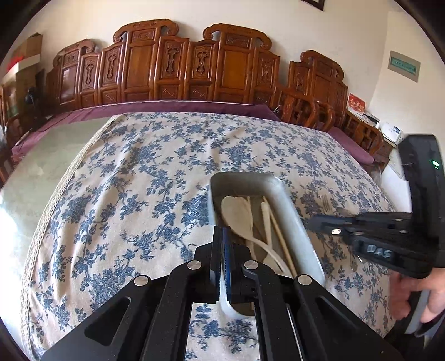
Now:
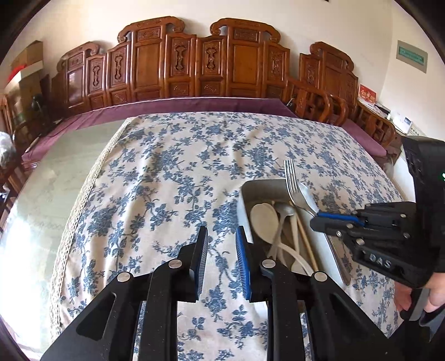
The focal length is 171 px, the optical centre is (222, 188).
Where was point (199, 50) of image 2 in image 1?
[190, 54]
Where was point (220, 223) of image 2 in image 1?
[189, 215]
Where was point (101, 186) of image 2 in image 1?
[80, 176]
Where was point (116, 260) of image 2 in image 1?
[84, 246]
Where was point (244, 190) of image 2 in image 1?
[213, 181]
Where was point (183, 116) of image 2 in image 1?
[166, 115]
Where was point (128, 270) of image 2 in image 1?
[94, 257]
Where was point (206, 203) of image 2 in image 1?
[177, 195]
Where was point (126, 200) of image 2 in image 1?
[101, 190]
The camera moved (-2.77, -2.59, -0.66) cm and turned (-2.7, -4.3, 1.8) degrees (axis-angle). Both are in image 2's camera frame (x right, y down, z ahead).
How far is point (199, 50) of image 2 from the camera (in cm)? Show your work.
Same point in image 1: (190, 54)
Lens distortion: too large to triangulate
Estimated depth ~ 90.2 cm
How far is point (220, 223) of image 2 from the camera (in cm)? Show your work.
Same point in image 1: (189, 215)
Lens distortion: small
Corrected for the turn = (189, 215) rotated by (2.7, 4.3, -1.8) degrees = (203, 207)
Disparity in x = 203 - 220 = -17 px
Pixels from centre = 203 - 222 = -19 px
Depth = (focal length * move right - pixels from centre * move ahead) / disparity = (171 * (-2.77) - (-19) * (-0.66)) / (-17) = (-473.67 - 12.54) / (-17) = -486.21 / (-17) = 28.6 cm
